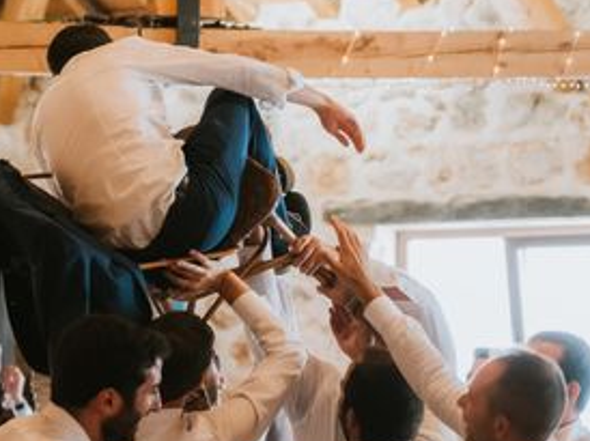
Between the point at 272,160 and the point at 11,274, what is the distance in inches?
28.3

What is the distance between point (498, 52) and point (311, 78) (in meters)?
1.01

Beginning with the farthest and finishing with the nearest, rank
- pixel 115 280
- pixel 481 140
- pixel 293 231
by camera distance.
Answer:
pixel 481 140 > pixel 293 231 > pixel 115 280

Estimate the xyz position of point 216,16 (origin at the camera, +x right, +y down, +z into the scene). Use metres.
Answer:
(-0.33, -0.87, 7.24)

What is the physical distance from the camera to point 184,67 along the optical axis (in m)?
3.85

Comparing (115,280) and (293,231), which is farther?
(293,231)

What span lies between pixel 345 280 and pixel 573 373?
1269mm

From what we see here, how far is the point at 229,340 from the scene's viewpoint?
10.1 meters

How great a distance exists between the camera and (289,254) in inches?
154

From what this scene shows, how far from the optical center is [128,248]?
149 inches

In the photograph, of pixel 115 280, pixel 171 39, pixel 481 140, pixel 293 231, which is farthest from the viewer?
pixel 481 140

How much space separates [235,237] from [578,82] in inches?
207

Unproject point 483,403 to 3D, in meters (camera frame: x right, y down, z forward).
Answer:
(0.40, 0.39, 3.70)

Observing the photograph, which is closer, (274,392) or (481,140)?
(274,392)

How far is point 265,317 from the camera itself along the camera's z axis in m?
3.80

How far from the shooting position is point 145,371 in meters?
3.11

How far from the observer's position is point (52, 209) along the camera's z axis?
146 inches

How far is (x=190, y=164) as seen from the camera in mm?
3771

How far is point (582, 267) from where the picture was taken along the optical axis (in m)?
9.58

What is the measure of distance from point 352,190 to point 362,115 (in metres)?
0.44

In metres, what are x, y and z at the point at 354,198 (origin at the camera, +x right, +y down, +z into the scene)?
(0.34, -0.12, 9.84)

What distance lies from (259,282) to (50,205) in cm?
86

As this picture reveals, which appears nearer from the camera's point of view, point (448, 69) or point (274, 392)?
point (274, 392)
